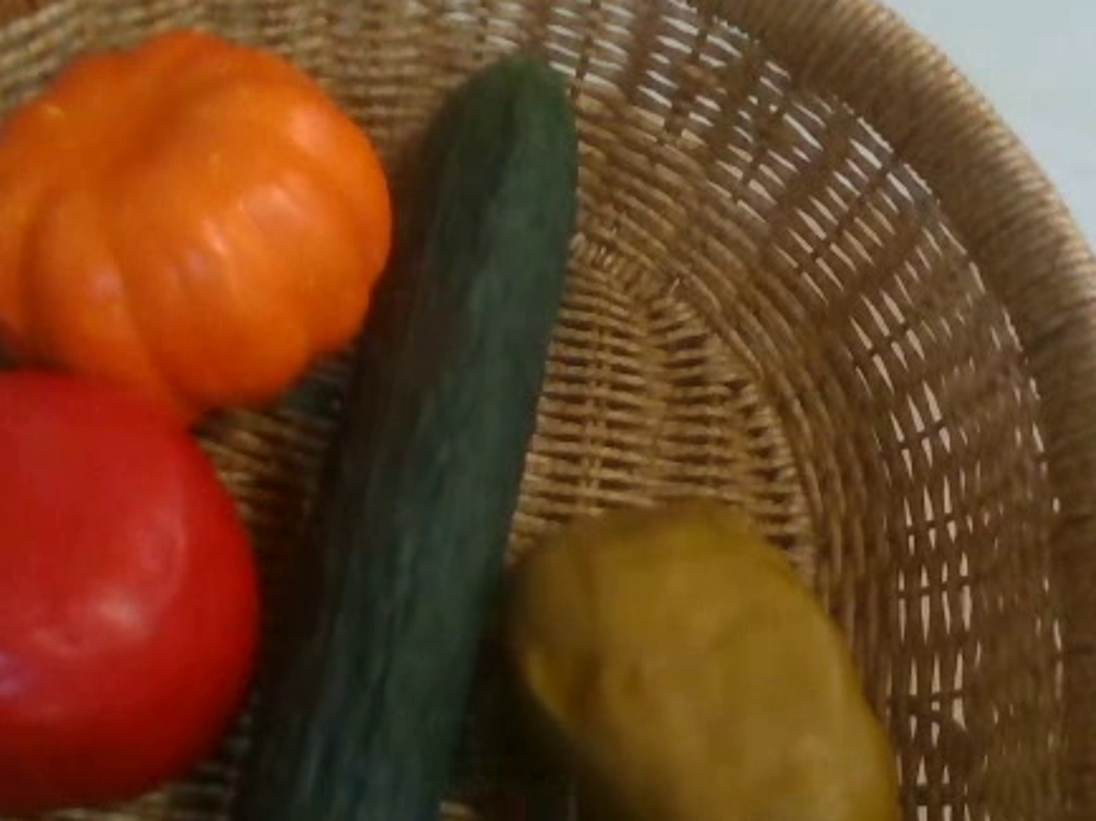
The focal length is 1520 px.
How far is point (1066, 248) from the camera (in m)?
0.299
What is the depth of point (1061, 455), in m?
0.295
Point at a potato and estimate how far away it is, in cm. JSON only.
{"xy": [685, 673], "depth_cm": 26.5}
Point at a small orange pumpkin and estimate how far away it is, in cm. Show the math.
Location: (167, 231)
Edges: (15, 361), (332, 101)
Span in pixels = √((332 - 15)² + (361 - 101)²) = 410 px
True span ≈ 7.6 cm
Depth = focal length · true span / span in pixels = 1520 · 7.6 / 410 = 28.2 cm
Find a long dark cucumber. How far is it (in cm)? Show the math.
Location: (337, 817)
Edges: (307, 601), (477, 651)
Span in pixels = √((477 - 307)² + (651 - 601)²) = 177 px
True span ≈ 3.2 cm
Depth = focal length · true span / span in pixels = 1520 · 3.2 / 177 = 27.5 cm
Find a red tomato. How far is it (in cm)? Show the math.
Location: (39, 572)
Edges: (37, 372), (37, 809)
Span in pixels = 809 - 372 = 437 px
True span ≈ 7.5 cm
Depth = focal length · true span / span in pixels = 1520 · 7.5 / 437 = 26.1 cm
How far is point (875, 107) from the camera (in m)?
0.325
